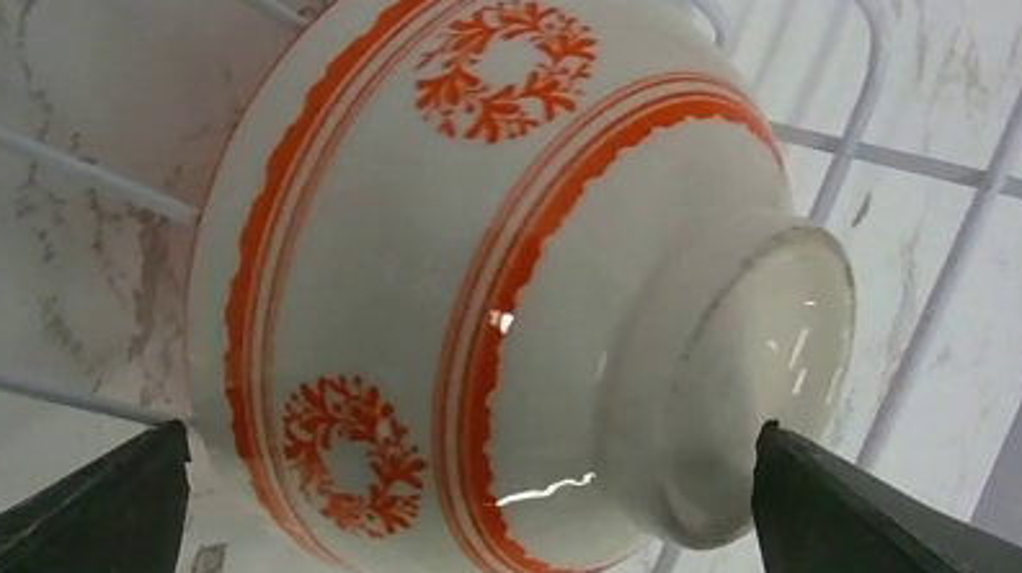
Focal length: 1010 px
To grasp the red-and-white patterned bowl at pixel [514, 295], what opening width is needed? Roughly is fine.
about 3 in
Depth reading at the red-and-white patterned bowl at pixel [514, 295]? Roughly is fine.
about 5 in
